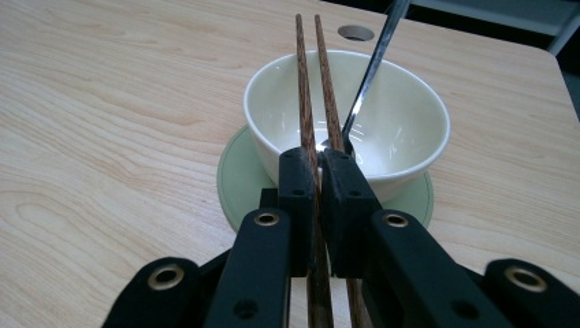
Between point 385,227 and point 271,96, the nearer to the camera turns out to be point 385,227.
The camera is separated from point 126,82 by 298 millimetres.
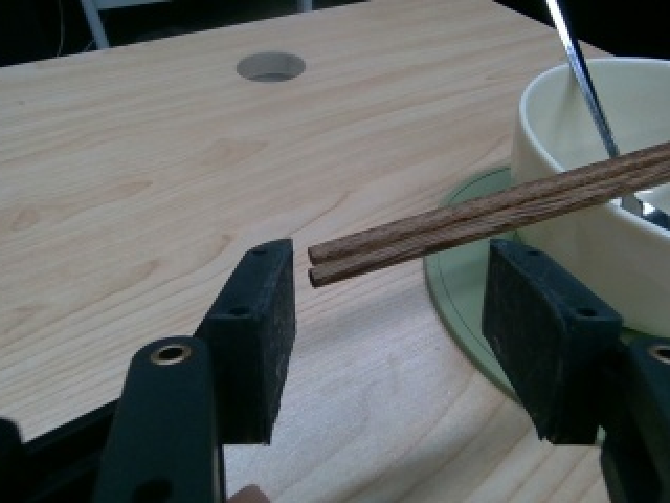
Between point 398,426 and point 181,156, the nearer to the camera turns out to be point 398,426.
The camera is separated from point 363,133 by 273 millimetres.
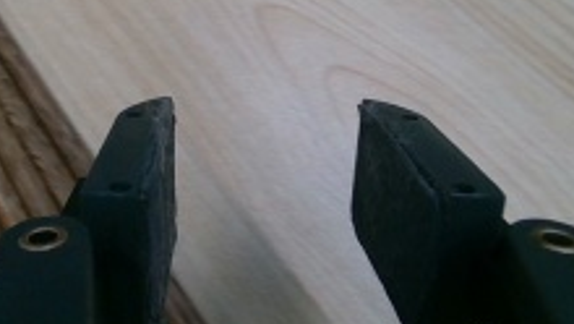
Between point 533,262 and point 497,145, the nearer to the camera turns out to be point 533,262.
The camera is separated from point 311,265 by 132 millimetres.
